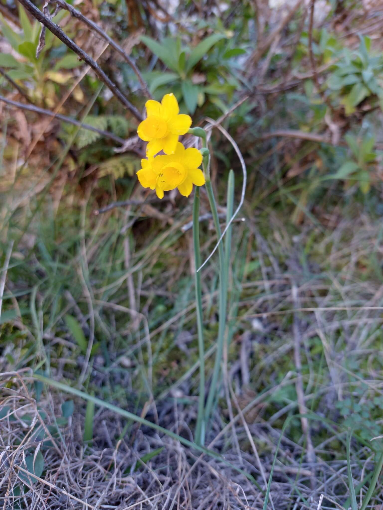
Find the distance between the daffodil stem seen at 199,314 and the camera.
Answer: 21.4 centimeters
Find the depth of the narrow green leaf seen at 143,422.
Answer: 19.7 centimeters
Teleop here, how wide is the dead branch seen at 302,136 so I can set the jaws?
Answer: 0.6 centimeters
